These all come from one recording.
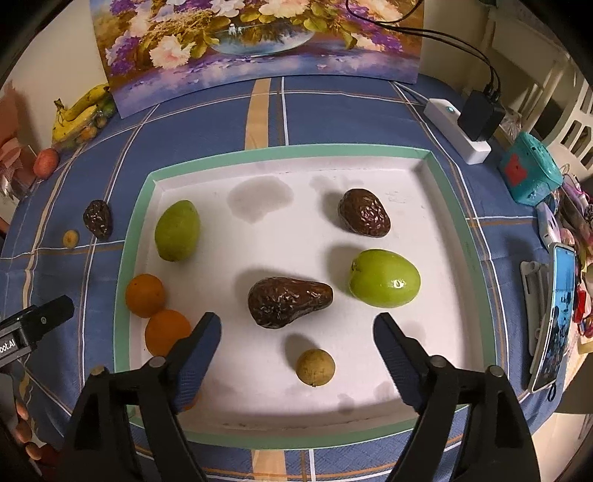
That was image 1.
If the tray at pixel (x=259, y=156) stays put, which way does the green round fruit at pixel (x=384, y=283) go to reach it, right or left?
Left.
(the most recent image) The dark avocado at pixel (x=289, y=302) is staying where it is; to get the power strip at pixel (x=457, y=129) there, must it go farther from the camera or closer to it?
Closer.
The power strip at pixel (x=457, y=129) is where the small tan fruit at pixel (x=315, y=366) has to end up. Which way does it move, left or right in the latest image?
Right.
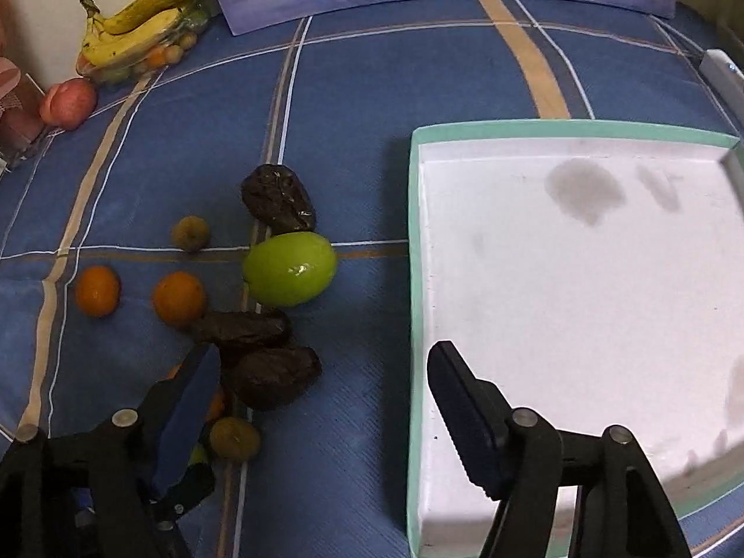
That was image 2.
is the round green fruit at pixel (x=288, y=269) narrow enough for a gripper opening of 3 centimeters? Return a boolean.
False
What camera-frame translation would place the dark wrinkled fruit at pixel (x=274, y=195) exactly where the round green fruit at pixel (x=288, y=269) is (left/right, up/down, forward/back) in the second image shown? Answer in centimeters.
Right 1.1 centimeters, down 4.3 centimeters, back 3.2 centimeters.
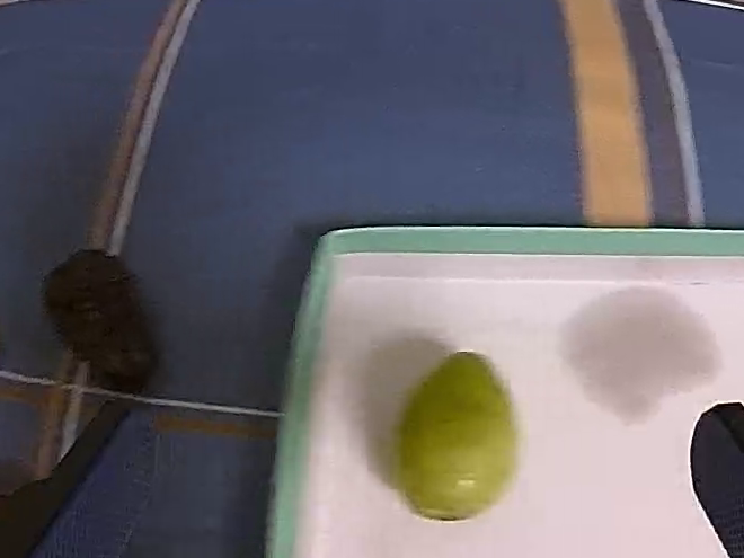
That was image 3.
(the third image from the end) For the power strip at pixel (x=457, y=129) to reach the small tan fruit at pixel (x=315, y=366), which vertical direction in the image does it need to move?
Down.
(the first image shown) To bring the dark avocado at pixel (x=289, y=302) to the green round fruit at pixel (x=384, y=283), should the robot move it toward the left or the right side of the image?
Right.
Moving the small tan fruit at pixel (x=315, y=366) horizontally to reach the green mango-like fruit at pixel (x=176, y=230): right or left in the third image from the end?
Left.
